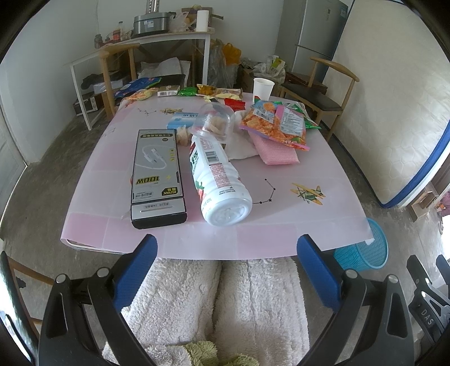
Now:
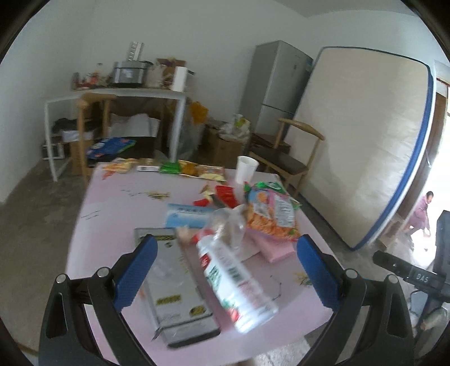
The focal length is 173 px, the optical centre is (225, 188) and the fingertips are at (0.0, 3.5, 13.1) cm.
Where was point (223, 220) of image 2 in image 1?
[211, 111]
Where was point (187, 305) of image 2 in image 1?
[162, 185]
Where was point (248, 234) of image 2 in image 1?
[246, 136]
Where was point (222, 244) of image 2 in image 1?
[209, 134]
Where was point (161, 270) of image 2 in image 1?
[150, 157]
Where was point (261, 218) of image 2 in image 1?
[261, 120]
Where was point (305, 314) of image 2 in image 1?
[294, 227]
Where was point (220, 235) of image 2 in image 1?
[207, 124]
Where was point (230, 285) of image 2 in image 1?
[203, 165]
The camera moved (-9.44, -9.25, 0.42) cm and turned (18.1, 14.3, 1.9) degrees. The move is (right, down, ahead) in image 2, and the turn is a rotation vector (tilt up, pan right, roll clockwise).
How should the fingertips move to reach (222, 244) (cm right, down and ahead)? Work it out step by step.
Same point in image 1: (209, 134)
Lens distortion: small
Without the rotation = (209, 134) rotated by (-18.1, -14.3, -1.9) degrees = (164, 190)
Parallax in x = 164 - 222 = -58 px
Pixels from centre = 164 - 225 = -61 px
Depth = (focal length * move right - pixels from centre * move ahead) / parallax = (173 * (-9.44) - (-61) * 0.42) / (-58) = (-1633.12 - (-25.62)) / (-58) = -1607.5 / (-58) = 27.7 cm
Right of the camera ≈ -0.5 cm
Down from the camera ≈ 9.2 cm
Offset = (right, down, depth) - fingertips = (-0.5, 9.2, 27.7) - (0.0, 3.5, 13.1) = (-0.5, 5.7, 14.6) cm
If I closed now, would that point be between the fingertips? no
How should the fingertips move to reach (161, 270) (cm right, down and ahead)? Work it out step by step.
Same point in image 1: (150, 157)
Lens distortion: noticeable, but triangulation still works here
Without the rotation = (150, 157) rotated by (-18.1, -14.3, -1.9) degrees = (91, 216)
Parallax in x = 91 - 161 = -70 px
Pixels from centre = 91 - 225 = -134 px
Depth = (focal length * move right - pixels from centre * move ahead) / parallax = (173 * (-9.44) - (-134) * 0.42) / (-70) = (-1633.12 - (-56.28)) / (-70) = -1576.84 / (-70) = 22.5 cm
Right of the camera ≈ -9.5 cm
Down from the camera ≈ 12.3 cm
Offset = (right, down, depth) - fingertips = (-9.5, 12.3, 22.5) - (0.0, 3.5, 13.1) = (-9.5, 8.8, 9.4) cm
If I closed now, would that point be between the fingertips? no
